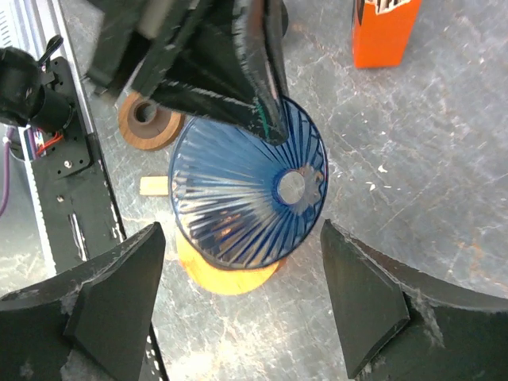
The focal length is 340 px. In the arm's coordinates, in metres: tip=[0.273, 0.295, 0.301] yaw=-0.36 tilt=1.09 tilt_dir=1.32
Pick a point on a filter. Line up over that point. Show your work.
Filter: at (248, 186)
Where the gripper would land: (260, 237)
Offset right in the image ≈ -0.009 m
Offset up in the image ≈ 0.033 m
Image right, in the arm's axes = (cos(yaw), sin(yaw)) = (cos(-0.36), sin(-0.36)) = (0.936, -0.352)
Image up, in the arm's axes = (-sin(yaw), cos(yaw)) = (0.352, 0.936)
Move = offset right · image right + offset up · image up = -0.009 · (0.936, -0.352) + 0.033 · (0.352, 0.936) = (0.003, 0.034) m
Goal = tip + move = (0.273, 0.295) + (0.003, 0.034) = (0.276, 0.329) m
Length of the move = √(0.003² + 0.034²) = 0.034 m
Lined up before the move (within 0.02 m)? 0.034 ≥ 0.02, so no
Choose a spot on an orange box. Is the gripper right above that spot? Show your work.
Orange box: at (384, 17)
Where the gripper would land: (260, 237)
Offset right in the image ≈ 0.107 m
Offset up in the image ≈ 0.222 m
Image right, in the arm's axes = (cos(yaw), sin(yaw)) = (cos(-0.36), sin(-0.36)) = (0.936, -0.352)
Image up, in the arm's axes = (-sin(yaw), cos(yaw)) = (0.352, 0.936)
Move = offset right · image right + offset up · image up = 0.107 · (0.936, -0.352) + 0.222 · (0.352, 0.936) = (0.178, 0.170) m
Goal = tip + move = (0.273, 0.295) + (0.178, 0.170) = (0.451, 0.465) m
Length of the move = √(0.178² + 0.170²) = 0.246 m
Lined up (within 0.02 m)? 0.246 ≥ 0.02, so no
